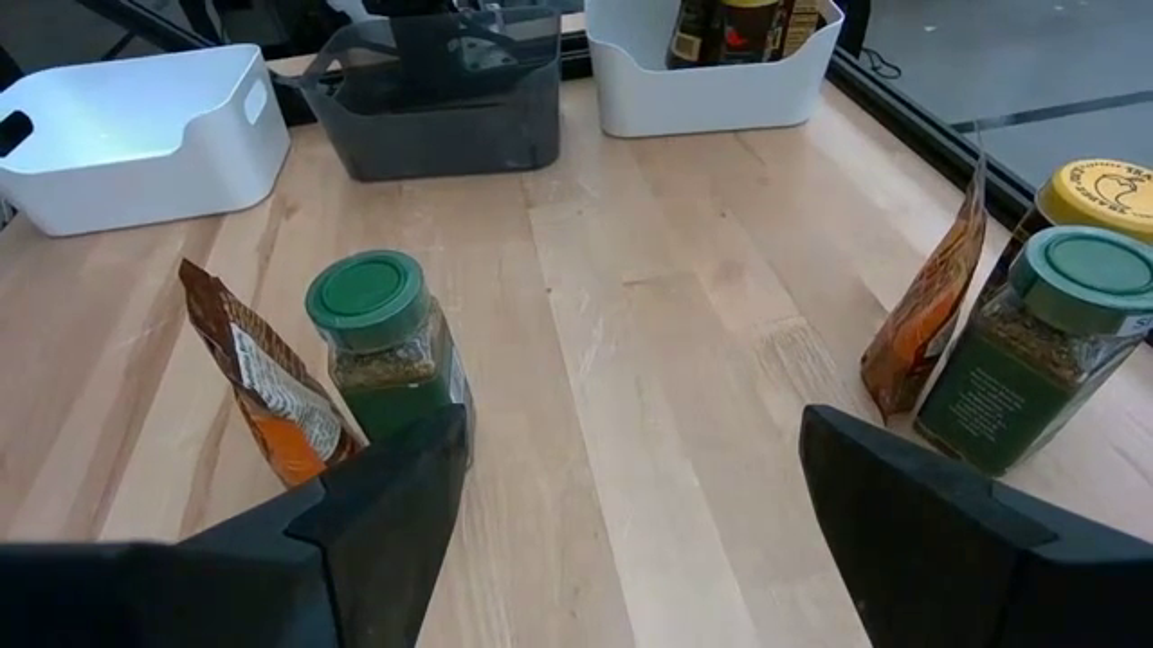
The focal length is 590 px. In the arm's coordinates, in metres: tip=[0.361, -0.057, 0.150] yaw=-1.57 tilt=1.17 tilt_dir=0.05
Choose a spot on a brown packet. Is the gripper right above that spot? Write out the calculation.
Brown packet: at (903, 353)
Where the gripper would land: below the image
Error right in the image: about 0.122 m
Error up in the image: about 0.117 m
Image right, in the arm's axes = (cos(yaw), sin(yaw)) = (cos(-1.57), sin(-1.57)) = (0.001, -1.000)
Image up, in the arm's axes = (-sin(yaw), cos(yaw)) = (1.000, 0.001)
Move = error right * image right + error up * image up = 0.122 * (0.001, -1.000) + 0.117 * (1.000, 0.001) = (0.117, -0.122) m
Goal = tip + move = (0.361, -0.057) + (0.117, -0.122) = (0.478, -0.179) m
Distance to move = sqrt(0.117^2 + (-0.122)^2) = 0.169 m
Lined up (within 0.02 m)? 0.169 >= 0.02, so no
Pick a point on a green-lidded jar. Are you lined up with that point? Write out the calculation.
Green-lidded jar: at (1054, 332)
Where the gripper would land: below the image
Error right in the image: about 0.149 m
Error up in the image: about 0.082 m
Image right, in the arm's axes = (cos(yaw), sin(yaw)) = (cos(-1.57), sin(-1.57)) = (0.001, -1.000)
Image up, in the arm's axes = (-sin(yaw), cos(yaw)) = (1.000, 0.001)
Move = error right * image right + error up * image up = 0.149 * (0.001, -1.000) + 0.082 * (1.000, 0.001) = (0.082, -0.149) m
Goal = tip + move = (0.361, -0.057) + (0.082, -0.149) = (0.443, -0.206) m
Distance to move = sqrt(0.082^2 + (-0.149)^2) = 0.170 m
Lined up (within 0.02 m)? 0.170 >= 0.02, so no
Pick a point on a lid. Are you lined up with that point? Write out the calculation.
Lid: at (1083, 267)
Where the gripper would land: below the image
Error right in the image: about 0.158 m
Error up in the image: about 0.094 m
Image right, in the arm's axes = (cos(yaw), sin(yaw)) = (cos(-1.57), sin(-1.57)) = (0.001, -1.000)
Image up, in the arm's axes = (-sin(yaw), cos(yaw)) = (1.000, 0.001)
Move = error right * image right + error up * image up = 0.158 * (0.001, -1.000) + 0.094 * (1.000, 0.001) = (0.094, -0.158) m
Goal = tip + move = (0.361, -0.057) + (0.094, -0.158) = (0.455, -0.215) m
Distance to move = sqrt(0.094^2 + (-0.158)^2) = 0.184 m
Lined up (within 0.02 m)? 0.184 >= 0.02, so no
